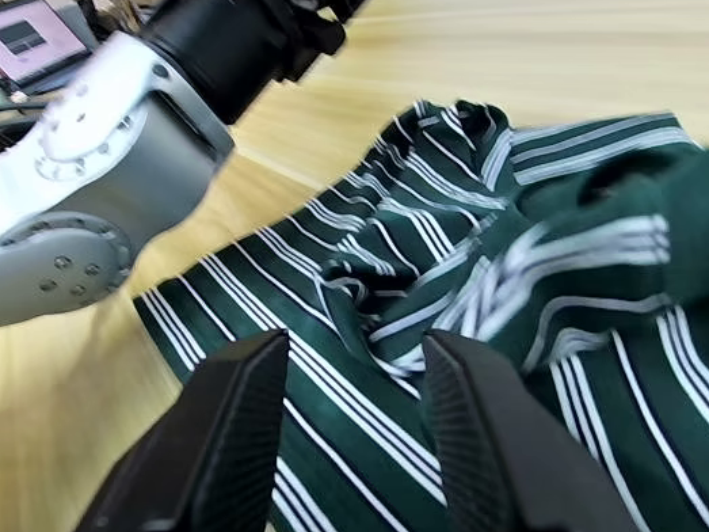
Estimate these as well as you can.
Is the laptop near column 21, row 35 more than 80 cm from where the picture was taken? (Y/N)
Y
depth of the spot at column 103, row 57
17.5 cm
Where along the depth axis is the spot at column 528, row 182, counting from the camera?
20.5 cm
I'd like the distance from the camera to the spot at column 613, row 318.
12.3 cm
